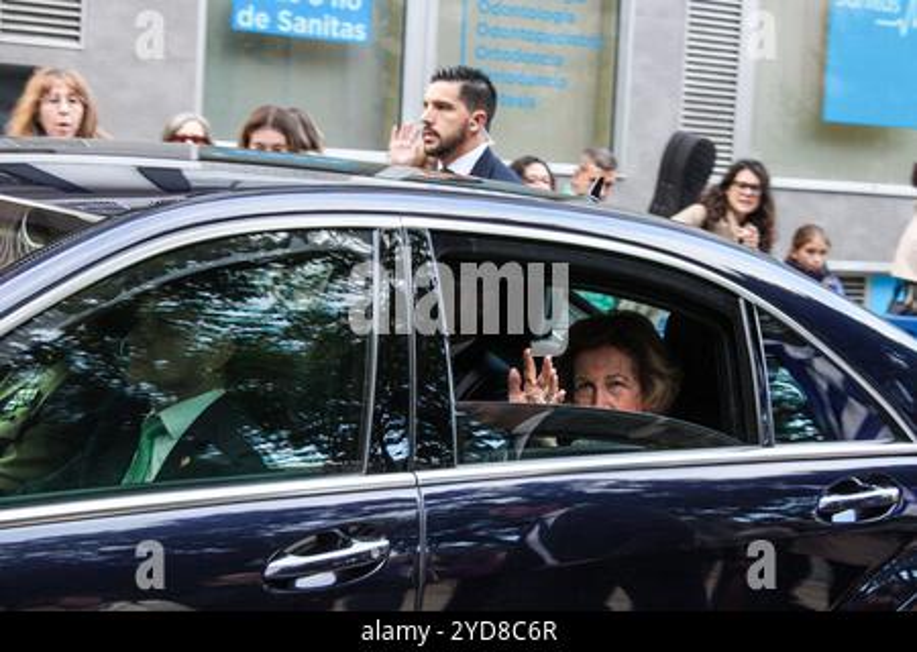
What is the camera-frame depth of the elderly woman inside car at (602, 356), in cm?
339.1
